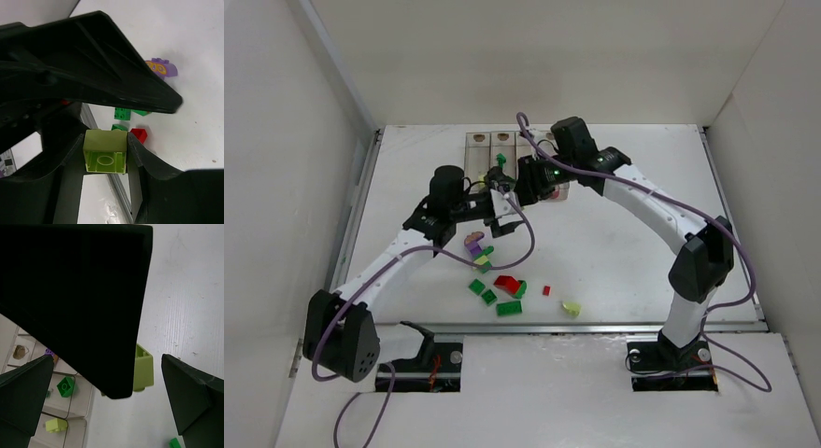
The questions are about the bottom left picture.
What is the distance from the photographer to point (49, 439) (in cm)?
39.0

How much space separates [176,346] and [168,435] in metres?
0.151

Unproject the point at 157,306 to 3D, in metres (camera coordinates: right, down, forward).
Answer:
(0.094, -0.060, 0.379)

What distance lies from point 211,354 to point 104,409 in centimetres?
21.9

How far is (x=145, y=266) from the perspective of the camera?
0.070 m

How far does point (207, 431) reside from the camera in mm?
78

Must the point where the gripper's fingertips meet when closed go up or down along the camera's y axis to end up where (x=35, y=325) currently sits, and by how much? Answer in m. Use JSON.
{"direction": "up", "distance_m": 0.023}

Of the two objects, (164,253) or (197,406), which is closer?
(197,406)

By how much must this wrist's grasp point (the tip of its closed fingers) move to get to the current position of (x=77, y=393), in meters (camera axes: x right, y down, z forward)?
(-0.071, 0.107, 0.247)

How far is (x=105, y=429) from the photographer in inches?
13.44

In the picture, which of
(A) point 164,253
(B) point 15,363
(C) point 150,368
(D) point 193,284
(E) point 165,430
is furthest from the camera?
(B) point 15,363

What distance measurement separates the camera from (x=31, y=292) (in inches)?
2.76

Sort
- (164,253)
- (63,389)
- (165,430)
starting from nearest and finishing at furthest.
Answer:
(165,430) < (63,389) < (164,253)

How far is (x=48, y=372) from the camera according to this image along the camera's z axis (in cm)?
14.2

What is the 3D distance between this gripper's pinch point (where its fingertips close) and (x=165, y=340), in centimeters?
22.6

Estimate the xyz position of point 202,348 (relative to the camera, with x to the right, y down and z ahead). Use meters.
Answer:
(0.156, 0.021, 0.312)

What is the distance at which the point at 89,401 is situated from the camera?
37.4 cm

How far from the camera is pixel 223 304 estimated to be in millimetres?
320

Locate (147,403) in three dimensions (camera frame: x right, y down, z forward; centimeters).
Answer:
(6.3, 12.1, 32.3)

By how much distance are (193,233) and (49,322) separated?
0.442 meters

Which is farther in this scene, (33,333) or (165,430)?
(165,430)

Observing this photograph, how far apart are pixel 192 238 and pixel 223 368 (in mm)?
286

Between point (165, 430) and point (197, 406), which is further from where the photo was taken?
point (165, 430)

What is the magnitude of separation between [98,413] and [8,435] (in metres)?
0.291

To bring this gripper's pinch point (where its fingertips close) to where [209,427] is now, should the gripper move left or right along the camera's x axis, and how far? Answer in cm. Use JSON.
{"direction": "right", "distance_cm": 4.7}

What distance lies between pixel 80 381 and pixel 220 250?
15.43 inches

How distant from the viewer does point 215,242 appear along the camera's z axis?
36.8 centimetres
